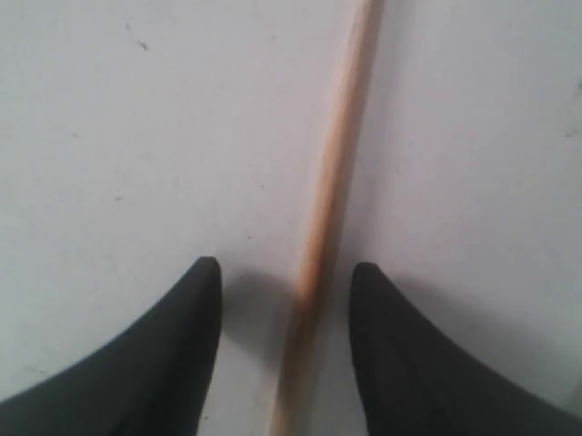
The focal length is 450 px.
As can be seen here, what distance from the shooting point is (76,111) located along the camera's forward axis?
0.128 m

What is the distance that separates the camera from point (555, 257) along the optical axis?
5.03 inches

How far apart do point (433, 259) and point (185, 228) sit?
0.071 m

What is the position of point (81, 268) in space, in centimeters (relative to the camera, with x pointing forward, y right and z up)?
(12.8, -5.9, -2.0)

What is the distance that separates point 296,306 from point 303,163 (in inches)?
1.62

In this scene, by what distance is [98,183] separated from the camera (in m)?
0.128

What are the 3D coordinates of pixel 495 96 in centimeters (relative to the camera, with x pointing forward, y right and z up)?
(12.7, 5.8, 2.9)

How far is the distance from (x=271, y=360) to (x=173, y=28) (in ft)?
0.323

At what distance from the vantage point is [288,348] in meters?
0.129

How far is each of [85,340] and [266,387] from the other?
53mm

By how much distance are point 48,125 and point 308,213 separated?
7.8 centimetres

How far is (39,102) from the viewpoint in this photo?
12.8cm

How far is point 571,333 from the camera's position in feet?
0.419

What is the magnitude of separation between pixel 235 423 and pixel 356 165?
0.081m

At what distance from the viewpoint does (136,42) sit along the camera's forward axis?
128 millimetres

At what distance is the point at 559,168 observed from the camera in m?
0.127

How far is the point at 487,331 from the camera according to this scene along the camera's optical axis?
12.8 centimetres

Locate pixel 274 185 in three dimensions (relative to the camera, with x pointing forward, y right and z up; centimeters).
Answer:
(12.8, -0.5, 0.4)
